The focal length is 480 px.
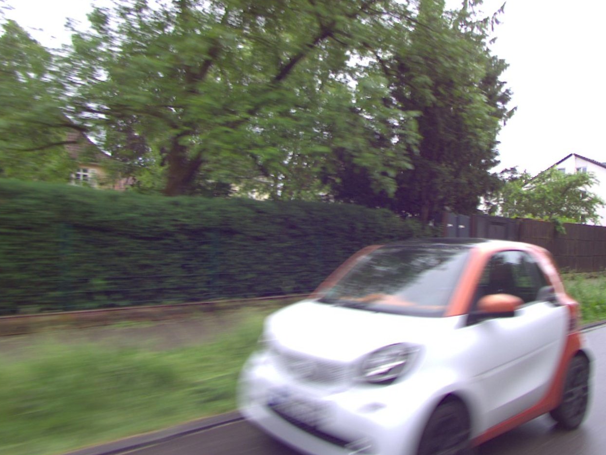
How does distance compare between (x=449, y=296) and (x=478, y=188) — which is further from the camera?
(x=478, y=188)

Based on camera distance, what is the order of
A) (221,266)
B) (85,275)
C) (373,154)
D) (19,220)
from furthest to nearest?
(373,154)
(221,266)
(85,275)
(19,220)

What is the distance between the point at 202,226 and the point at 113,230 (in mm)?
1537

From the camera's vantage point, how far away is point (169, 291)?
847cm

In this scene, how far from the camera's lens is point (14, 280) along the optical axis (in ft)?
23.1

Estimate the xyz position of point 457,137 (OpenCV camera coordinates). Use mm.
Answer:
(4365, -2436, 13520)

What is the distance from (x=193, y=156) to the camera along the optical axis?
1031 centimetres

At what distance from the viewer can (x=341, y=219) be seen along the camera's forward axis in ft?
35.5

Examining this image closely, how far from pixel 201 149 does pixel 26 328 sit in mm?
4619

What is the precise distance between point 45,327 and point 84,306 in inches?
25.4

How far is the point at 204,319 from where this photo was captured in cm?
830

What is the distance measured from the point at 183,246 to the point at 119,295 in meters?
1.38

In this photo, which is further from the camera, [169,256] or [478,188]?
[478,188]

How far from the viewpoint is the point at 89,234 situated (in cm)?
769

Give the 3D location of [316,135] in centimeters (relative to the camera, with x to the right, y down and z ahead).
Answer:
(29, -191, 1048)

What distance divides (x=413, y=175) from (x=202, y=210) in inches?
261

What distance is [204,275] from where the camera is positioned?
387 inches

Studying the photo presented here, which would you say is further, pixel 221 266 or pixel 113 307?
pixel 221 266

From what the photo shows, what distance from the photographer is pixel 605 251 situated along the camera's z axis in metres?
19.7

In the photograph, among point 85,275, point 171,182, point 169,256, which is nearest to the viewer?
point 85,275

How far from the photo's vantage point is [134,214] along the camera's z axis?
8.00 meters

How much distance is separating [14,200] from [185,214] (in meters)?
2.54

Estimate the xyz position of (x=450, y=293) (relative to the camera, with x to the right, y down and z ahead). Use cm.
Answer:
(138, 59, 443)
